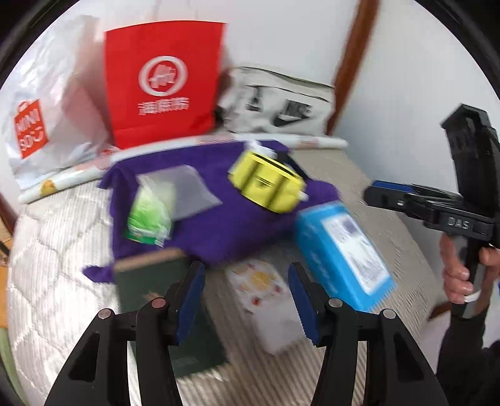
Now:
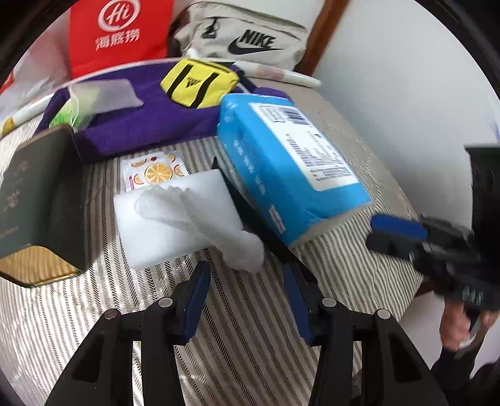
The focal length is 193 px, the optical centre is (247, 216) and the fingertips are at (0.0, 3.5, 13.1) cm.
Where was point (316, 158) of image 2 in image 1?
[366, 268]
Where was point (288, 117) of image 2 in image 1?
[347, 231]
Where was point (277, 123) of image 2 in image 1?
[343, 242]
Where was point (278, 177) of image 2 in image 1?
[347, 288]
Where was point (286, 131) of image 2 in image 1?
[348, 248]
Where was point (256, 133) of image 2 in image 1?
[329, 253]
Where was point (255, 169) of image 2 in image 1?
[328, 276]
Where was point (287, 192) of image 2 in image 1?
[351, 296]
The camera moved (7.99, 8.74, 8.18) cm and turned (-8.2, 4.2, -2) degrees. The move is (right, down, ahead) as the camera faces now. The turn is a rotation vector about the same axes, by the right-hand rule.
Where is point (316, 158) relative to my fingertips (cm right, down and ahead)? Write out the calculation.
In image 1: (366, 268)
Lens distortion: too large to triangulate
Depth by eye ~ 14.4 cm
Right of the camera ~ 5.7 cm
Down from the camera ~ -4.7 cm
Offset = (right, down, depth) - fingertips = (5.7, -4.7, 14.4) - (0.0, 3.5, 13.1) = (5.7, -8.2, 1.3) cm
If I closed now, would that point be between the fingertips? no
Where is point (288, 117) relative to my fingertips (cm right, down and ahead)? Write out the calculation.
In image 1: (347, 231)
Lens distortion: too large to triangulate
Depth by eye ~ 16.8 cm
Right of the camera ~ 4.1 cm
Down from the camera ~ -9.8 cm
Offset = (right, down, depth) - fingertips = (4.1, -9.8, 16.8) - (0.0, 3.5, 13.1) = (4.1, -13.3, 3.7) cm
If I closed now, would that point be between the fingertips? no
